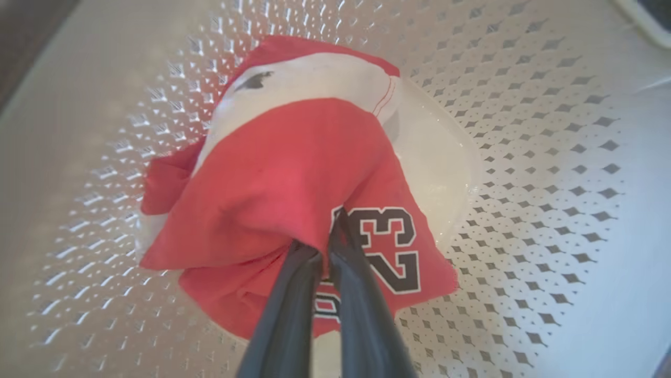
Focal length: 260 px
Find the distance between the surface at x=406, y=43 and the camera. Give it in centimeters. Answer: ~14.5 centimeters
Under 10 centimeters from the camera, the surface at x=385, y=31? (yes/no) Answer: No
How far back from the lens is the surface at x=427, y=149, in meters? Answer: ~0.215 meters
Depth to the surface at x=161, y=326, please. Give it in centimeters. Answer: ~17.3 centimeters
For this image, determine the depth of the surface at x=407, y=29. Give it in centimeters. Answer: ~13.6 centimeters
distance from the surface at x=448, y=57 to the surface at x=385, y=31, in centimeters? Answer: ~3.8 centimeters
